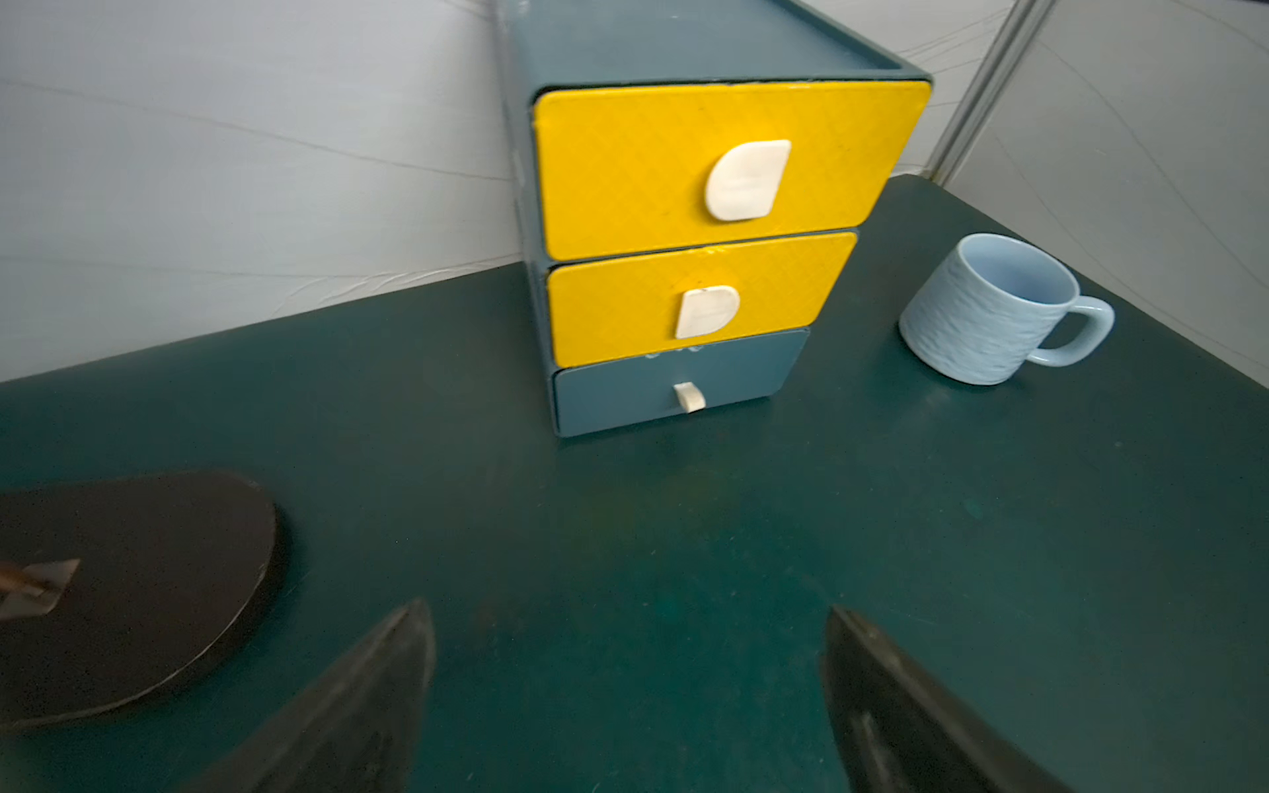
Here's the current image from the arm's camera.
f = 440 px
> Which vertical line of a 3x3 composition grid lies closer to the pale blue ribbed mug: left or right?
A. left
B. right
B
> Hit the white handle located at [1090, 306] sideways toward the nearest side edge of the frame. Which way is that, right or left?
A. left
B. right
B
